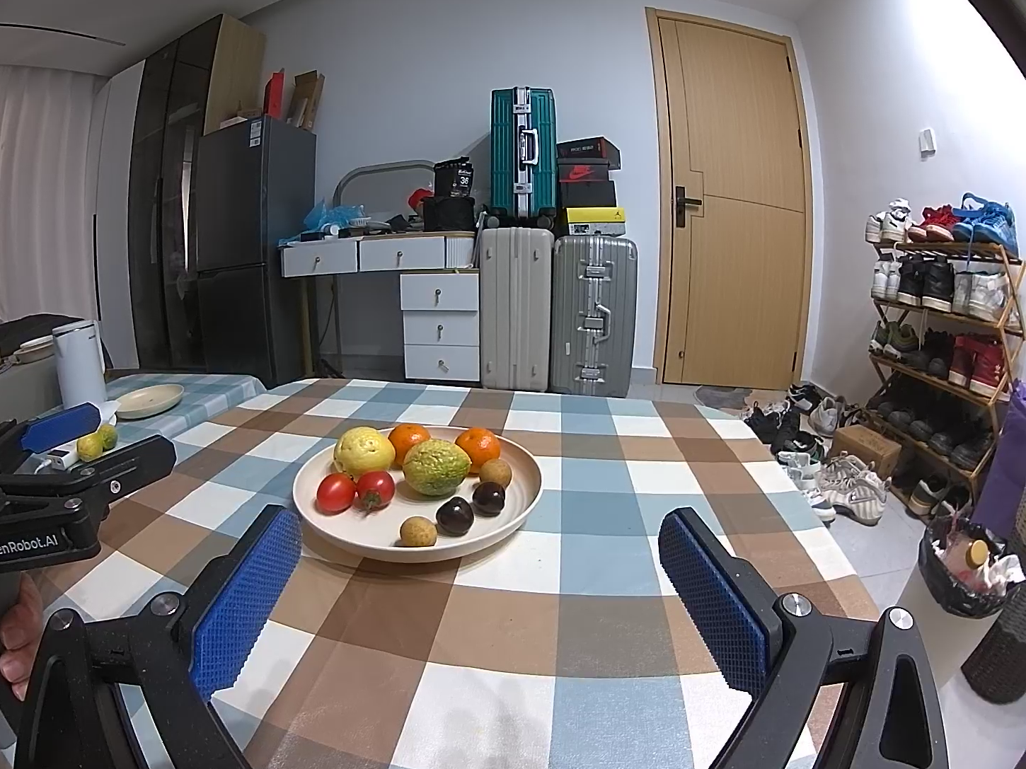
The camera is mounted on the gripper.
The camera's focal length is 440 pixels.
Q: I need the width of the green bumpy fruit at pixel x=438, y=465.
A: 0.046 m.
Q: What depth would a depth sensor at the camera report for the beige plate at pixel x=347, y=523?
A: 0.306 m.
